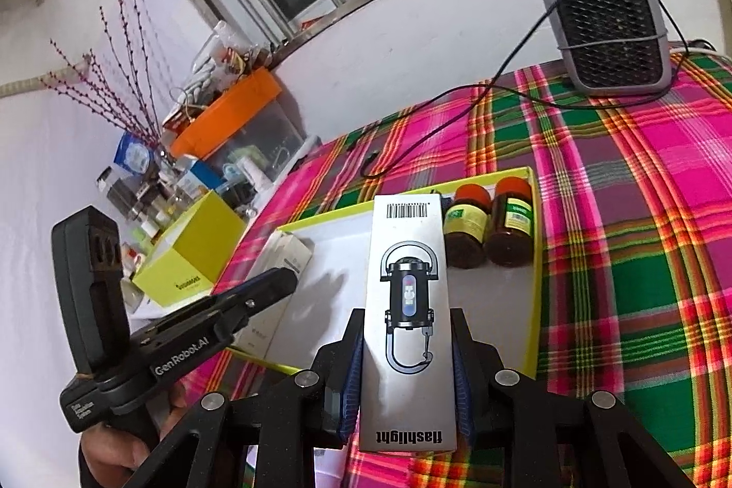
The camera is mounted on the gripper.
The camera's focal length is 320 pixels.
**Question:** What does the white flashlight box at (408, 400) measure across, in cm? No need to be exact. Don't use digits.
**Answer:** Three centimetres.

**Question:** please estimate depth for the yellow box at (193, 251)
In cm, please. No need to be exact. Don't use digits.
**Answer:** Forty-two centimetres.

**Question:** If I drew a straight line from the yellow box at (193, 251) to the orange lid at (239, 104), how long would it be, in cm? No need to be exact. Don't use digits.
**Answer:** Thirty centimetres.

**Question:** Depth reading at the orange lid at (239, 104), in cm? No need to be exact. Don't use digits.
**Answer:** Fifty-two centimetres.

